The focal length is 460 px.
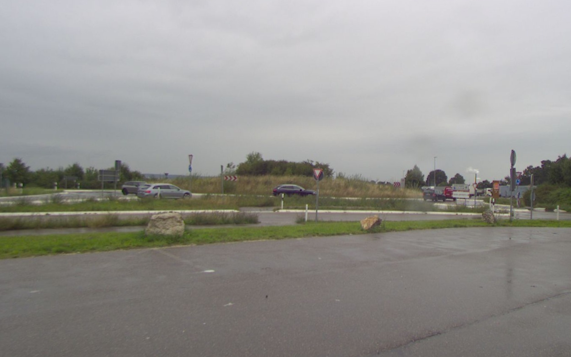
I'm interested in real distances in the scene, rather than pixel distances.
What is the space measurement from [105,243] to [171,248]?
4.70 ft

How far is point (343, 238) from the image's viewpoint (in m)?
11.4

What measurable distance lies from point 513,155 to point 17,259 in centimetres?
1662

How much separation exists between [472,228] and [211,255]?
9290mm

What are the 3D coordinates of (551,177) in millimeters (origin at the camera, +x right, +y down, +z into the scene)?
(35629, -153, 57947)

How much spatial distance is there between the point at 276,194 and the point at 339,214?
9.23m

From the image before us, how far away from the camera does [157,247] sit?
947 cm

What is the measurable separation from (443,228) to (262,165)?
178ft

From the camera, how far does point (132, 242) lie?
997 cm

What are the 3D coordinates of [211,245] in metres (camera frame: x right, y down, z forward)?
(-1.56, 1.38, 9.94)

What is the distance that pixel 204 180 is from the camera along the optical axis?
184 feet

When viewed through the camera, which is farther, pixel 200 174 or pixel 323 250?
pixel 200 174

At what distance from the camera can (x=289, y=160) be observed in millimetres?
71070

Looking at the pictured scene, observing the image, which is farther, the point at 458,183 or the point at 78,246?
the point at 458,183

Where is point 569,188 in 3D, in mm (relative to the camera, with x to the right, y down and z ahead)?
(31450, 1070, 47544)

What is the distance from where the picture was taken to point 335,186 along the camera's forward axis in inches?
2203

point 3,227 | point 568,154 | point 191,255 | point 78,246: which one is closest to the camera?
point 191,255

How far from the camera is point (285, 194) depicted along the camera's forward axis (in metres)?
40.3

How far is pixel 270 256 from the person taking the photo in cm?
858

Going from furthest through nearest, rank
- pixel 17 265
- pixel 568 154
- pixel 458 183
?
pixel 568 154 > pixel 458 183 > pixel 17 265

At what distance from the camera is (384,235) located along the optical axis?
11983mm

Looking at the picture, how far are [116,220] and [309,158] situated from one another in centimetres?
5098

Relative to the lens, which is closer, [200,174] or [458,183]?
[458,183]
